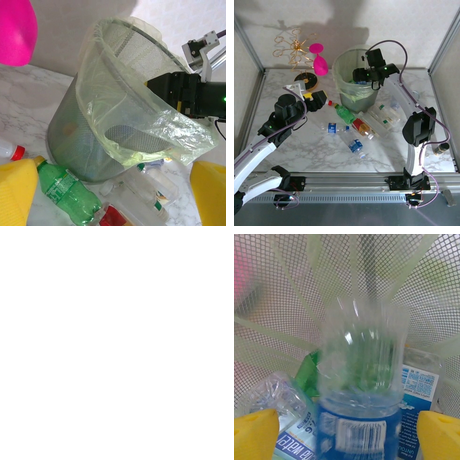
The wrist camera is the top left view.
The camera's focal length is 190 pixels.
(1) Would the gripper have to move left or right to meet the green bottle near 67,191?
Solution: Left.
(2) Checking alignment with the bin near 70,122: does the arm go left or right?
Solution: Left.
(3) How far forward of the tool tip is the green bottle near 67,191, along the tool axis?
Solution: Around 15.5cm.
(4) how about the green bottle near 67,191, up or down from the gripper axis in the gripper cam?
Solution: Down.
